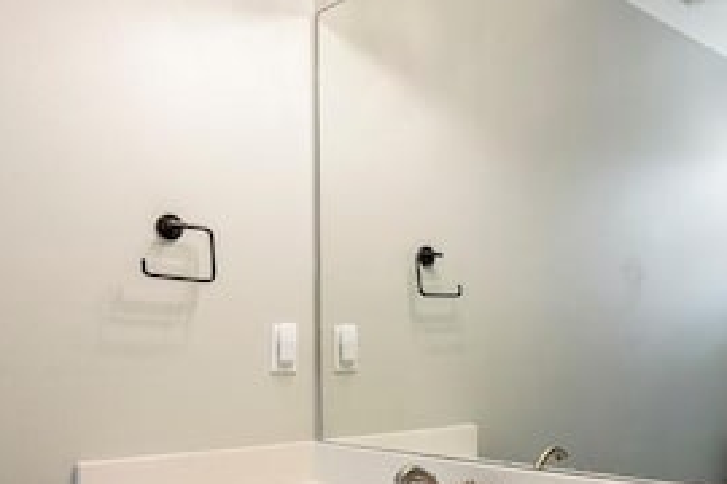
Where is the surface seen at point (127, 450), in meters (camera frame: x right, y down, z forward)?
(-0.46, 0.44, 1.73)

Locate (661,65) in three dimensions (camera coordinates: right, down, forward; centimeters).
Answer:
(54, -32, 135)

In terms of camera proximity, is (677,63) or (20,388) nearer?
(677,63)

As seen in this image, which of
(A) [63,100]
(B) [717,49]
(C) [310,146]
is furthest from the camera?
(C) [310,146]

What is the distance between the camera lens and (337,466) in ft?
6.10

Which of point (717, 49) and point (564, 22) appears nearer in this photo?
point (717, 49)

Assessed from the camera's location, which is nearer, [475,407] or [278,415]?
[475,407]

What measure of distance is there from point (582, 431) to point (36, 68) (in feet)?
4.14

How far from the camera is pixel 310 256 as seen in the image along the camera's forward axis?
203cm

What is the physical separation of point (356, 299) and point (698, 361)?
92cm

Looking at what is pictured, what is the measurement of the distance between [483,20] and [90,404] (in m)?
1.13

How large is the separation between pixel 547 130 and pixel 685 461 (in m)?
0.72

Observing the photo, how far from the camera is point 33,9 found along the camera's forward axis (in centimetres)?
174

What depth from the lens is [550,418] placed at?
142 cm

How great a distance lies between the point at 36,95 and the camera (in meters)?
1.72

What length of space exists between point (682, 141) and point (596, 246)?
0.26 meters

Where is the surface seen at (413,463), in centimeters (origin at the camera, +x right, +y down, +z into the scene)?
(11, 48, 166)

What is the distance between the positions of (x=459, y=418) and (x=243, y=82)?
94 cm

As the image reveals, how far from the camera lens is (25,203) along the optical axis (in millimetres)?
1682

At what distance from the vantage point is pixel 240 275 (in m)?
1.91

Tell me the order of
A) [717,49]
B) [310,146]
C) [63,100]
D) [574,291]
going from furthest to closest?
[310,146], [63,100], [574,291], [717,49]

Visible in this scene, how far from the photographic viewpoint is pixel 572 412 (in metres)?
1.39

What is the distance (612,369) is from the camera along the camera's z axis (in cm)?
135
